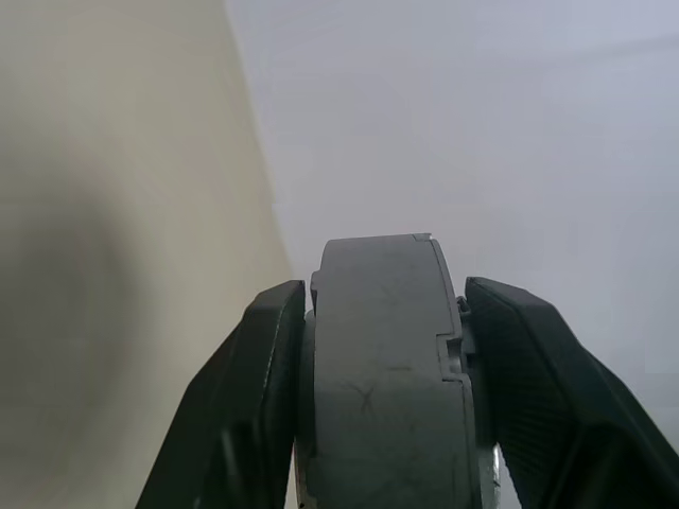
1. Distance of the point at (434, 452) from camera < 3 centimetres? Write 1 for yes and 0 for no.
0
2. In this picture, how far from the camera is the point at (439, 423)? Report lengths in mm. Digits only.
66
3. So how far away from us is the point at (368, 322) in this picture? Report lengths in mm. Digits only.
78
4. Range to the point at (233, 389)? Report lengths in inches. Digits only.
2.4
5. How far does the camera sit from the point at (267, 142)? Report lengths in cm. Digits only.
51.8
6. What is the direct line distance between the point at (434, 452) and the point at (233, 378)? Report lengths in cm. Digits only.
3.3
